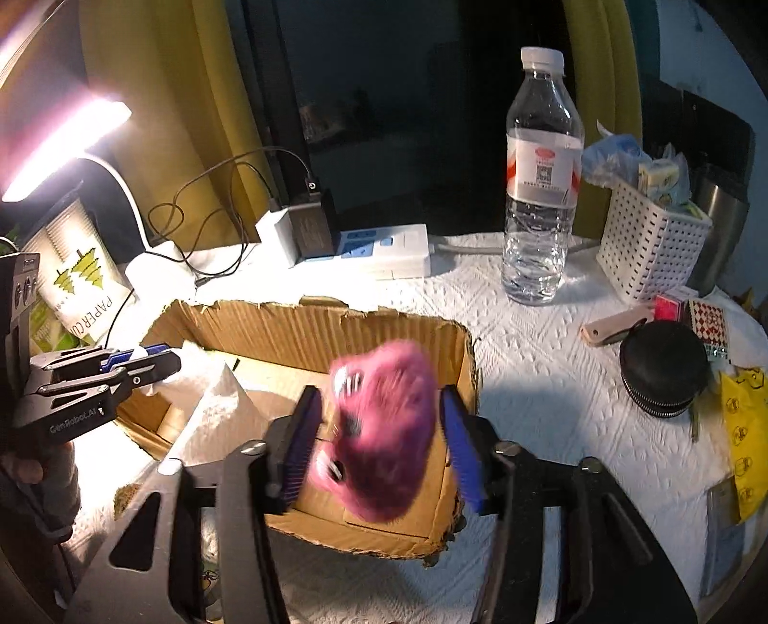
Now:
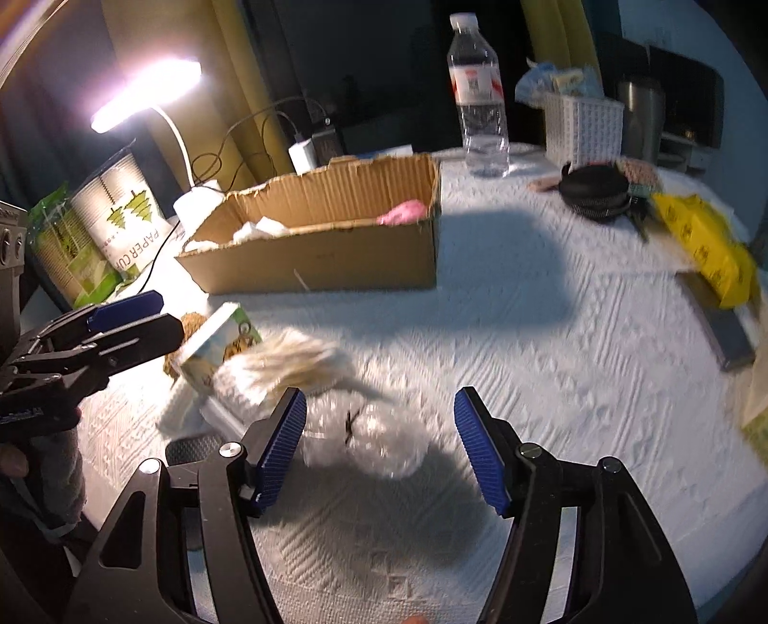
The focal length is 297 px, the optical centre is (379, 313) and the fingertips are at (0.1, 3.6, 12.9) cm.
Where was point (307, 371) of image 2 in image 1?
out of view
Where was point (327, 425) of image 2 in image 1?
out of view
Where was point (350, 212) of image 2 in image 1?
[329, 364]
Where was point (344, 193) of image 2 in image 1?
[320, 341]
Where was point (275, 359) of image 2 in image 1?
out of view
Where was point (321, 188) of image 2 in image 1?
[288, 328]
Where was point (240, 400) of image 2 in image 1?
out of view
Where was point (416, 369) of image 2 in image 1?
out of view
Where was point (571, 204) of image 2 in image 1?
[632, 386]
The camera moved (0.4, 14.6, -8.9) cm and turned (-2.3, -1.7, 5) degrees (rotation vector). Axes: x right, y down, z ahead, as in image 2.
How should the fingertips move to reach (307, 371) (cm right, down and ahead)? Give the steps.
Match in image 1: out of view, so can't triangulate
Depth by eye ≈ 15.7 cm
Right of the camera ≈ -3.9 cm
Down from the camera ≈ 3.2 cm
From the fingertips = (right, down, depth) − fingertips = (-3.9, 3.2, 15.7) − (0.1, 3.6, 12.9) = (-4.0, -0.4, 2.8) cm
Between the fingers? no
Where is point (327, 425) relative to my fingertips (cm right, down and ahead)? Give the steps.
Match in image 1: out of view, so can't triangulate
Depth by eye ≈ 12.5 cm
Right of the camera ≈ -2.3 cm
Down from the camera ≈ 5.0 cm
From the fingertips = (right, down, depth) − fingertips = (-2.3, 5.0, 12.5) − (0.1, 3.6, 12.9) = (-2.4, 1.4, -0.4) cm
Between the fingers? maybe
